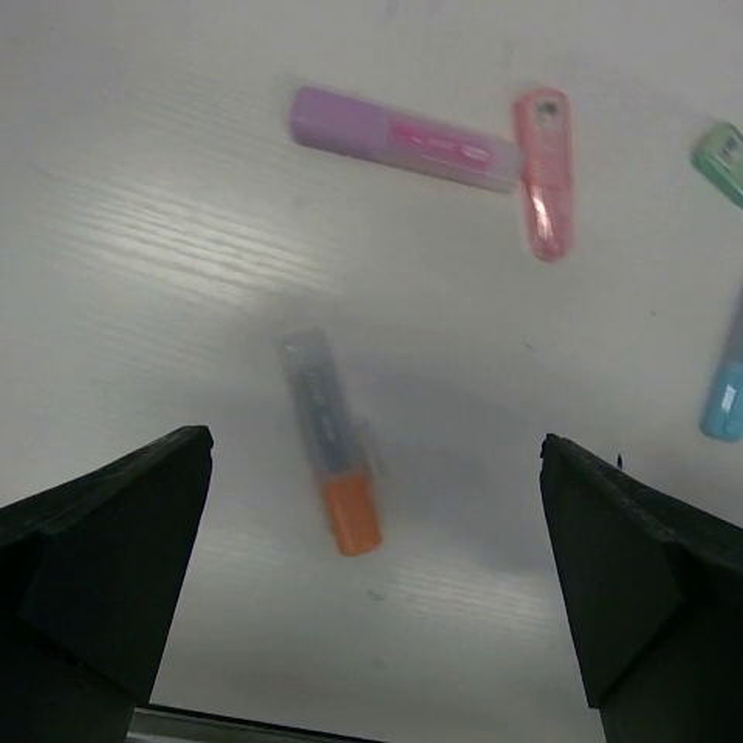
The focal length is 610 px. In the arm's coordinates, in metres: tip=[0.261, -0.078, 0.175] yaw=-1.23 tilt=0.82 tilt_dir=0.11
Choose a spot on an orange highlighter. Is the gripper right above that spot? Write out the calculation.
Orange highlighter: at (339, 463)
Spot straight below the gripper: (311, 381)
Error right in the image ~ 0.013 m
Error up in the image ~ -0.041 m
Image right, in the arm's axes = (cos(yaw), sin(yaw)) = (cos(-1.23), sin(-1.23)) = (0.334, -0.942)
Image up, in the arm's axes = (-sin(yaw), cos(yaw)) = (0.942, 0.334)
Move = error right * image right + error up * image up = 0.013 * (0.334, -0.942) + (-0.041) * (0.942, 0.334) = (-0.034, -0.026) m
Goal = tip + move = (0.261, -0.078) + (-0.034, -0.026) = (0.227, -0.104) m
Length of the move = sqrt((-0.034)**2 + (-0.026)**2) = 0.043 m
Lined up (within 0.02 m)? 0.043 >= 0.02, so no
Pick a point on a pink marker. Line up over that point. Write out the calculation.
Pink marker: at (332, 123)
Spot straight below the gripper: (311, 381)
Error right in the image ~ 0.010 m
Error up in the image ~ 0.123 m
Image right, in the arm's axes = (cos(yaw), sin(yaw)) = (cos(-1.23), sin(-1.23)) = (0.334, -0.942)
Image up, in the arm's axes = (-sin(yaw), cos(yaw)) = (0.942, 0.334)
Move = error right * image right + error up * image up = 0.010 * (0.334, -0.942) + 0.123 * (0.942, 0.334) = (0.119, 0.032) m
Goal = tip + move = (0.261, -0.078) + (0.119, 0.032) = (0.380, -0.046) m
Length of the move = sqrt(0.119**2 + 0.032**2) = 0.123 m
Lined up before the move (within 0.02 m)? 0.123 >= 0.02, so no
